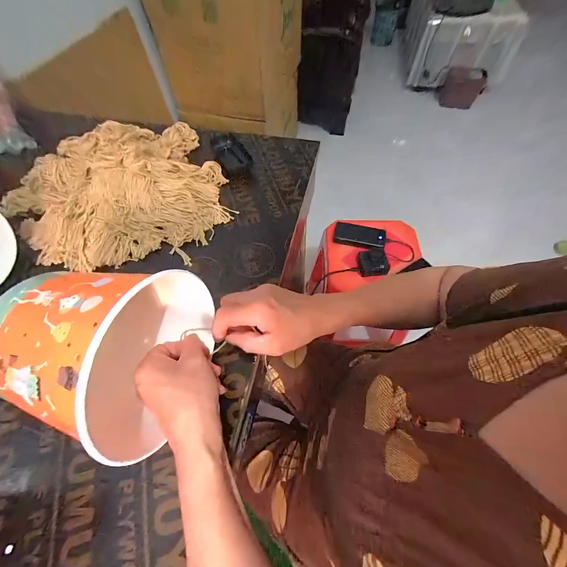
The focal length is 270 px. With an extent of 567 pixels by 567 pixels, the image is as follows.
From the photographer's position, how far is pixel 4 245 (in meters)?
0.367

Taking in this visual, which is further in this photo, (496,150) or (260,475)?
(496,150)

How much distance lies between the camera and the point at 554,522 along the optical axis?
123 millimetres

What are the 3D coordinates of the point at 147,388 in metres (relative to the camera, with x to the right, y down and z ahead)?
(-0.122, 0.094, 0.238)

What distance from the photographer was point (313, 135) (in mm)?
1998

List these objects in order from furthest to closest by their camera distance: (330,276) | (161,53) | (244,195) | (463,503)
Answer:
(161,53) → (330,276) → (244,195) → (463,503)

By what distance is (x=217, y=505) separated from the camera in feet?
0.672

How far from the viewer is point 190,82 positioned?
108.3 centimetres

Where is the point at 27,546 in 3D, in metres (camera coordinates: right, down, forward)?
(-0.233, 0.240, 0.243)

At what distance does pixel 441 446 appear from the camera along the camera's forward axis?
0.620 ft

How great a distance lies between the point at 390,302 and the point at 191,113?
4.369 feet

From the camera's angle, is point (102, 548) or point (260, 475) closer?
point (102, 548)

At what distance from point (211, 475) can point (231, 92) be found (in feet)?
4.223

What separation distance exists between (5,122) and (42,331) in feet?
1.865

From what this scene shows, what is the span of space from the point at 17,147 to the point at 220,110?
0.877 metres

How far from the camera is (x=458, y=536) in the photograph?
14.5 cm

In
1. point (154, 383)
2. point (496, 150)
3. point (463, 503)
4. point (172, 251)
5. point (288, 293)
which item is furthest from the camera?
point (496, 150)

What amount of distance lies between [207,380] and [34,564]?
0.717 ft

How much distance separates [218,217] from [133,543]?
0.401 metres

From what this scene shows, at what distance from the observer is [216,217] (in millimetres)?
441

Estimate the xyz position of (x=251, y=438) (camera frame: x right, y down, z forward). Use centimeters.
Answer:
(-6.1, 29.6, 51.0)

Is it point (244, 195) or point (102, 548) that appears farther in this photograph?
point (244, 195)

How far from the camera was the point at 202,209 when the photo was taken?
435mm
